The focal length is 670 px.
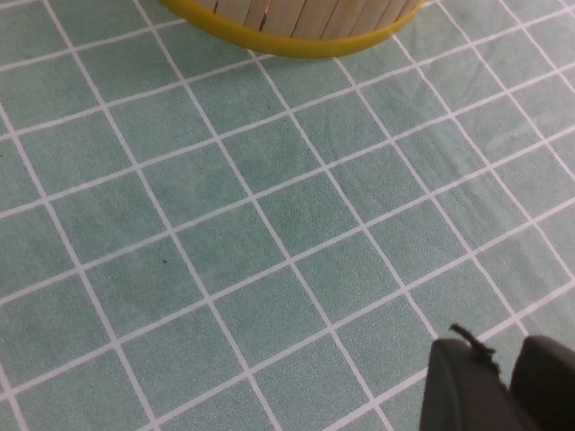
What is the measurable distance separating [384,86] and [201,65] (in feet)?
0.372

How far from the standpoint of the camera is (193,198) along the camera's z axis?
344mm

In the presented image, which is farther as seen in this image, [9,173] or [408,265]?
[408,265]

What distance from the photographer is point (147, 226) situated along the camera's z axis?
330 mm

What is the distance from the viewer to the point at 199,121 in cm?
36.7

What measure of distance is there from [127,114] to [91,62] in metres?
0.038

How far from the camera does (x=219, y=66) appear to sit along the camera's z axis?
387mm

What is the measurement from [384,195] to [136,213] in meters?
0.139

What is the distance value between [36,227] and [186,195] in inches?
3.01

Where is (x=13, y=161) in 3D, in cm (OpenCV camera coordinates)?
(-13.7, -2.7, 32.5)

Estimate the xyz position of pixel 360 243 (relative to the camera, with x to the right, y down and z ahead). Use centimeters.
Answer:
(3.9, 1.5, 35.9)

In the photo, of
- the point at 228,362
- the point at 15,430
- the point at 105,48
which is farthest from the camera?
the point at 105,48

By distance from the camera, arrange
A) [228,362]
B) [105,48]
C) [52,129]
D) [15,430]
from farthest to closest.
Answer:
[105,48] > [52,129] > [228,362] > [15,430]

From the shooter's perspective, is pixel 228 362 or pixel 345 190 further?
pixel 345 190

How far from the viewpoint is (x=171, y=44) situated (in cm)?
38.5

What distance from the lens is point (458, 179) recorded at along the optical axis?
1.305ft

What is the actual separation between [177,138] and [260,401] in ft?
0.476

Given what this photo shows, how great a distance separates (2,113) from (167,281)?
0.405ft

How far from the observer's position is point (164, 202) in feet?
1.110

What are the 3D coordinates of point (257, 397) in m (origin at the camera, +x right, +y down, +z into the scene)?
(-0.014, 0.084, 0.307)

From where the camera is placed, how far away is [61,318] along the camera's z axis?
0.297 metres

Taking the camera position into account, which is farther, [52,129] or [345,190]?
[345,190]

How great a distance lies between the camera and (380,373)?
330mm
